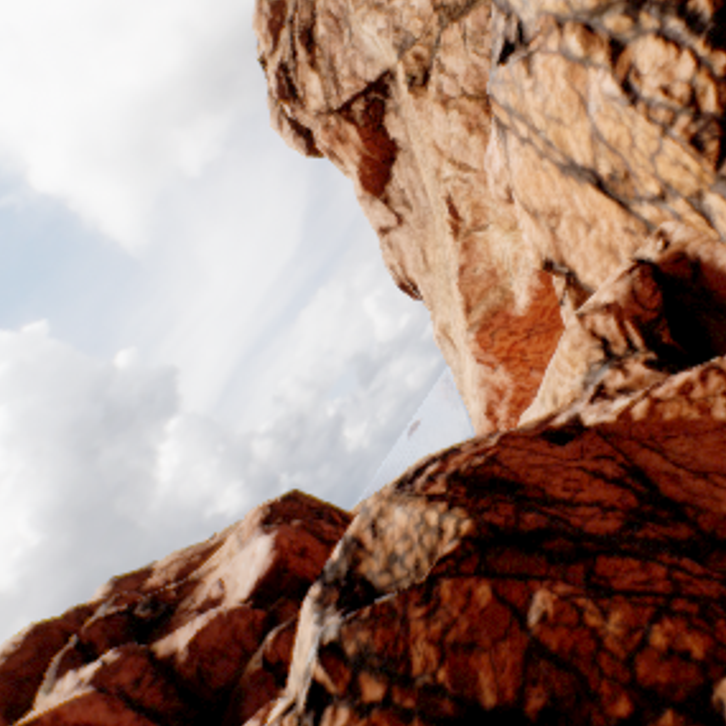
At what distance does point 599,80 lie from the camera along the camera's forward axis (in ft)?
43.8

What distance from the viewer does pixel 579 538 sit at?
8.66 meters

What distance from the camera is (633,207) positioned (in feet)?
47.0

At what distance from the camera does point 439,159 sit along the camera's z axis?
27.3 metres

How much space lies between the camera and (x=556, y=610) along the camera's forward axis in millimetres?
7857

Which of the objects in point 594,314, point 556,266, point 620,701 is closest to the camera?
point 620,701

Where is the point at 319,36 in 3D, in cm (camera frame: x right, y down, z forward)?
(-167, -1362, 3301)

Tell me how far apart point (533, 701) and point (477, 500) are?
2338 millimetres

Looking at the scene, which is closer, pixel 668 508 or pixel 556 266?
pixel 668 508

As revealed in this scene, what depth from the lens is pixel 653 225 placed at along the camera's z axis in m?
14.1

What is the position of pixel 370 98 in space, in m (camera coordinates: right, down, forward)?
(0.44, -11.02, 32.84)

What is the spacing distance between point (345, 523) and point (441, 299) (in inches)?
1225

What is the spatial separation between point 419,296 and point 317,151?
9.54m

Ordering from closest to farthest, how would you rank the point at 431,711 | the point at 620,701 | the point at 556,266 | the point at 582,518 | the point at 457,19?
the point at 620,701 < the point at 431,711 < the point at 582,518 < the point at 556,266 < the point at 457,19

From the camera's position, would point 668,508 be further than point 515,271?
No

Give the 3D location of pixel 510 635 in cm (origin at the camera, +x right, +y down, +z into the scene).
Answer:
(145, 255, 792)

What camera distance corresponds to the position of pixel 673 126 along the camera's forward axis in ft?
39.3

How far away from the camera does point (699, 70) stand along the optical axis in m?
11.7

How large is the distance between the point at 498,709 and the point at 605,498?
2.71 metres

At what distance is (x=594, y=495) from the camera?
9.25 m

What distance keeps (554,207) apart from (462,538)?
1006cm

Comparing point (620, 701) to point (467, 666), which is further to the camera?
point (467, 666)

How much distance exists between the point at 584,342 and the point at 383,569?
518 cm
